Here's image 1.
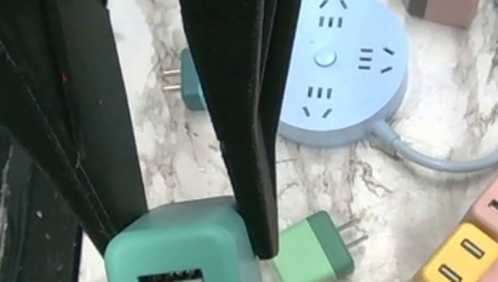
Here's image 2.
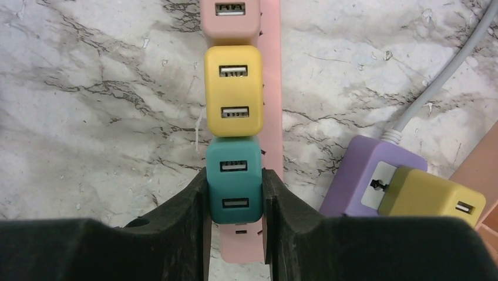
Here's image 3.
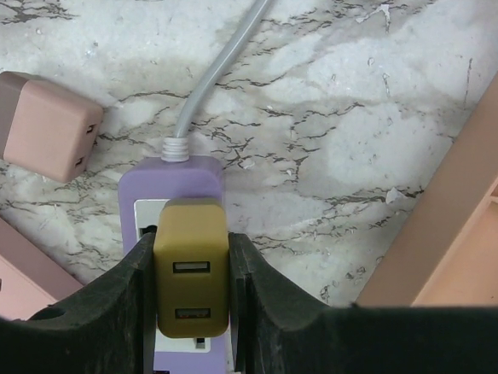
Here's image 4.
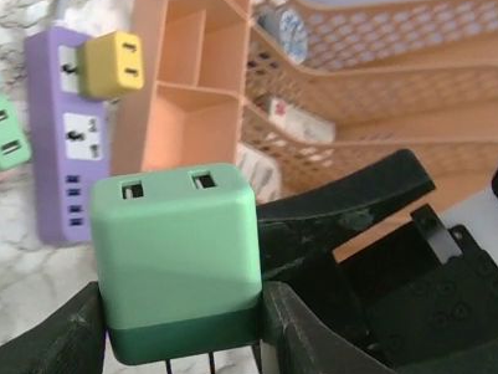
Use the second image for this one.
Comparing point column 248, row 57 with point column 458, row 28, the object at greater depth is point column 458, row 28.
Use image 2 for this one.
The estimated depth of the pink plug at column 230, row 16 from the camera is 10.7 centimetres.
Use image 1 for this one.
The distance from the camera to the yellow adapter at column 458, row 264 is 31.6 centimetres.
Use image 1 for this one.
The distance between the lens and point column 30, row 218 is 45.3 centimetres.
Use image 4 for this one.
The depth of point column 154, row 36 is 47.5 centimetres.
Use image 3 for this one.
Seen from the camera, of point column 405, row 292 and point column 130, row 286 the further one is point column 405, row 292.
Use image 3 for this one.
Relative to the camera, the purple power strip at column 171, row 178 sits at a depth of 16.4 centimetres.
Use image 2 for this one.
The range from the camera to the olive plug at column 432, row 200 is 14.5 centimetres.
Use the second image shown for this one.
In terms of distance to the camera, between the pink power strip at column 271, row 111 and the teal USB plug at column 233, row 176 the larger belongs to the pink power strip.
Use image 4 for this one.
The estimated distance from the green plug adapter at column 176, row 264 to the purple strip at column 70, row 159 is 28.6 centimetres.
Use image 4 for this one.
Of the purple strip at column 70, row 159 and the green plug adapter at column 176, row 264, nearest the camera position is the green plug adapter.
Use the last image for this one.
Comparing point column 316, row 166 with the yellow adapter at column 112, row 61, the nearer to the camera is the yellow adapter at column 112, row 61.
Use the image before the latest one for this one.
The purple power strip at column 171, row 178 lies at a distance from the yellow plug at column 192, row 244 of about 5.1 centimetres.
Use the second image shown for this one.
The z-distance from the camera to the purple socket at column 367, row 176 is 17.7 centimetres.
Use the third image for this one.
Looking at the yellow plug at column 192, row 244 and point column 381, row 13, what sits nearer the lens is the yellow plug at column 192, row 244.
